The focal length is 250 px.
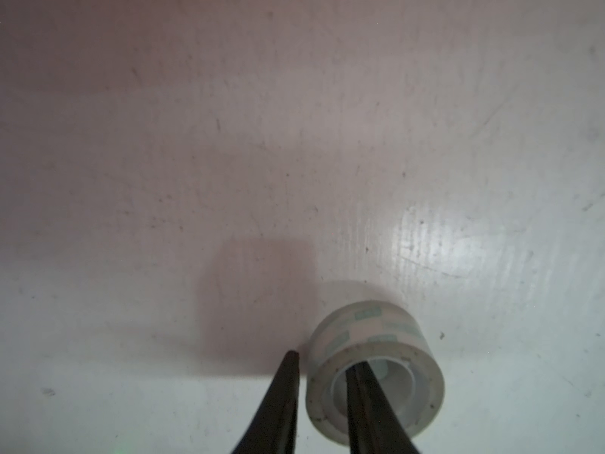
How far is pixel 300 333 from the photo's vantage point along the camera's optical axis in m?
0.099

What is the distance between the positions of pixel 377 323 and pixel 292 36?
0.085m

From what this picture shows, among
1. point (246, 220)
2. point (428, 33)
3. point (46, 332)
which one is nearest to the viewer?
point (428, 33)

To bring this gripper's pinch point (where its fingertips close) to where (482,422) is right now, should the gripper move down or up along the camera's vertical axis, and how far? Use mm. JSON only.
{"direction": "down", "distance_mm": 33}

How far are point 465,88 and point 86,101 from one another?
10.7 centimetres

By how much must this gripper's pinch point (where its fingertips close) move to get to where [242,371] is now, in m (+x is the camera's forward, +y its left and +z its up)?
(0.011, 0.032, -0.006)

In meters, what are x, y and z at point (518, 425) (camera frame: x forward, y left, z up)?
(0.109, -0.099, -0.085)

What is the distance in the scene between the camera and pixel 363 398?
70 mm

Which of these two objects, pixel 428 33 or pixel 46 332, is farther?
pixel 46 332

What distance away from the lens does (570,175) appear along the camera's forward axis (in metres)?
0.072

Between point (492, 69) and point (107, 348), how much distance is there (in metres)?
0.160

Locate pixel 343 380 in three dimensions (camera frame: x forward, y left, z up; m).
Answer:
(0.094, -0.015, -0.053)

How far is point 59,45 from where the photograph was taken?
0.237ft

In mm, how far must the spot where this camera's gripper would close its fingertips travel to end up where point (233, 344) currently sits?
35

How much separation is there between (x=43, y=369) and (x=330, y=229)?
5.10 inches

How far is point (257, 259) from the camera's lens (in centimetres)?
9.0

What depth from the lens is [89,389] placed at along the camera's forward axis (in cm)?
11.5

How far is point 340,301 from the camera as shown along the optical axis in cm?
9.3

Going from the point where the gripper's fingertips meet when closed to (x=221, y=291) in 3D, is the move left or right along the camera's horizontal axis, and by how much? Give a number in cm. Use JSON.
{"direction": "left", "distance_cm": 3.6}

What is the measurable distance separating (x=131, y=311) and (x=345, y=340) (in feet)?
0.262

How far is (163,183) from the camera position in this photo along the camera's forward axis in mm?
83

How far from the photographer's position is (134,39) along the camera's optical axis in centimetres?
7.0

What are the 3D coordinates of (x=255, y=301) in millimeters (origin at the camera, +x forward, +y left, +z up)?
(95, 17, -26)

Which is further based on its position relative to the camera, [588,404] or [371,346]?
[588,404]

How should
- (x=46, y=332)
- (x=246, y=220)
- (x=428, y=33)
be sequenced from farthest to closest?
(x=46, y=332) → (x=246, y=220) → (x=428, y=33)

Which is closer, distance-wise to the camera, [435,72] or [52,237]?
[435,72]
